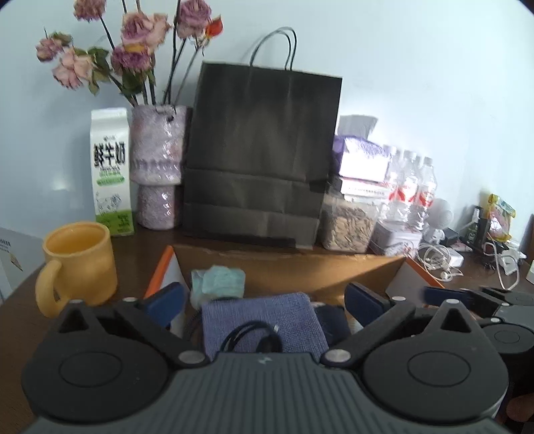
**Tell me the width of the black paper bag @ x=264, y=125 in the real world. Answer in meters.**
0.250 metres

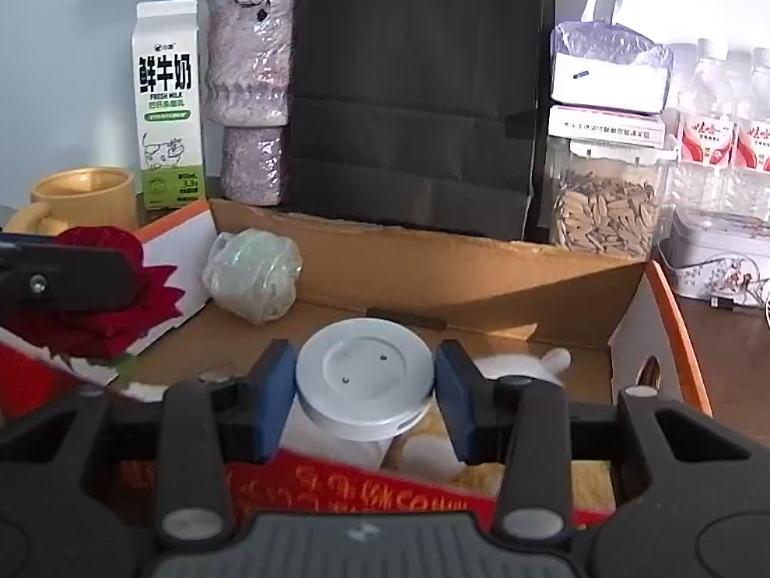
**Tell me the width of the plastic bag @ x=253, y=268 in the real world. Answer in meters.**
0.063 metres

